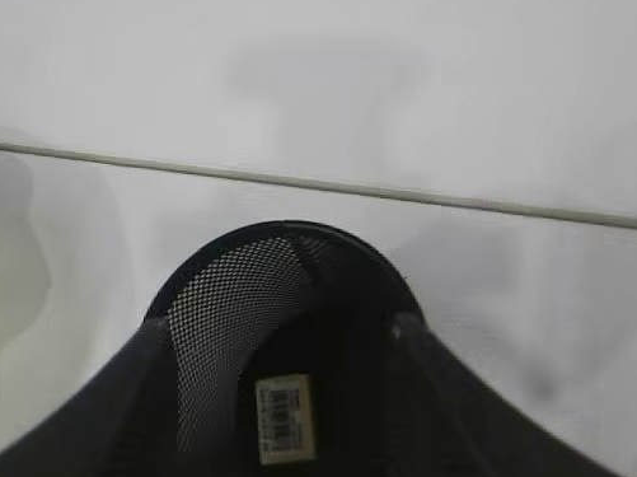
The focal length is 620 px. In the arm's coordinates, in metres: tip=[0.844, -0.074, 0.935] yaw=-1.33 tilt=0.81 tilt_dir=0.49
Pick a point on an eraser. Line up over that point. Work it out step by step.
Eraser: pixel (286, 417)
Where the gripper would land: (361, 385)
Gap right in the image ~ -0.030 m
Gap up in the image ~ -0.011 m
Image right, in the arm's axes = (cos(yaw), sin(yaw)) = (cos(-1.33), sin(-1.33)) = (0.238, -0.971)
Image up, in the arm's axes = (-sin(yaw), cos(yaw)) = (0.971, 0.238)
Move = gap right * image right + gap up * image up = -0.030 * (0.238, -0.971) + (-0.011) * (0.971, 0.238) = (-0.018, 0.027) m
Target = tip + move = (0.844, -0.074) + (-0.018, 0.027) = (0.826, -0.047) m
Distance to move = sqrt((-0.018)**2 + 0.027**2) = 0.032 m
Lined up before the move (within 0.02 m)? 0.032 >= 0.02, so no
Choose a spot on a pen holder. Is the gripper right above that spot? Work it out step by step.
Pen holder: pixel (253, 290)
Where the gripper would land: (361, 385)
Gap right in the image ~ -0.031 m
Gap up in the image ~ 0.030 m
Image right, in the arm's axes = (cos(yaw), sin(yaw)) = (cos(-1.33), sin(-1.33)) = (0.238, -0.971)
Image up, in the arm's axes = (-sin(yaw), cos(yaw)) = (0.971, 0.238)
Move = gap right * image right + gap up * image up = -0.031 * (0.238, -0.971) + 0.030 * (0.971, 0.238) = (0.022, 0.037) m
Target = tip + move = (0.844, -0.074) + (0.022, 0.037) = (0.866, -0.037) m
Distance to move = sqrt(0.022**2 + 0.037**2) = 0.043 m
Lined up (within 0.02 m)? 0.043 >= 0.02, so no
